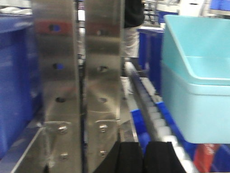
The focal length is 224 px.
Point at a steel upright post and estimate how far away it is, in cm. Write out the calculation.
Position in the image: (77, 84)
Edges: (43, 90), (79, 88)
Size in the image = sqrt((79 - 43)^2 + (90 - 88)^2) = 36 px
Actual size ≈ 4.9 cm
Depth = focal length * actual size / size in the image = 224 * 4.9 / 36 = 30.5 cm
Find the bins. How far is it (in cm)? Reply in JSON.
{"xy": [226, 107], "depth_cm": 35.1}
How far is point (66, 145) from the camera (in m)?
0.346
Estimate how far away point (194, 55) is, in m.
0.576
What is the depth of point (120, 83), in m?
0.325
